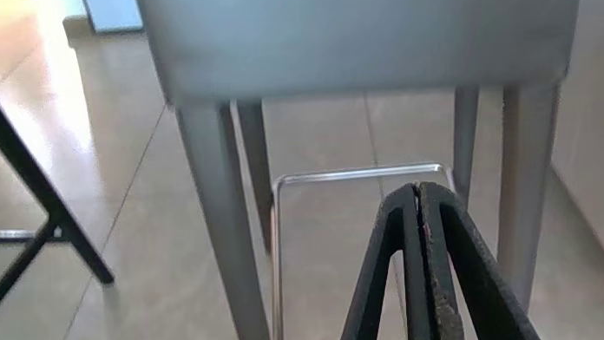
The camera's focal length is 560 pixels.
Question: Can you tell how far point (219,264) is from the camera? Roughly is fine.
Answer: 64cm

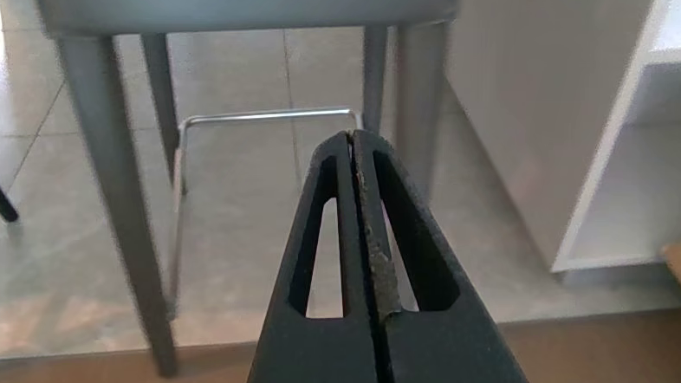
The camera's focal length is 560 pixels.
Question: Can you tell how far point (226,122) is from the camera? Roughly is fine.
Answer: 129cm

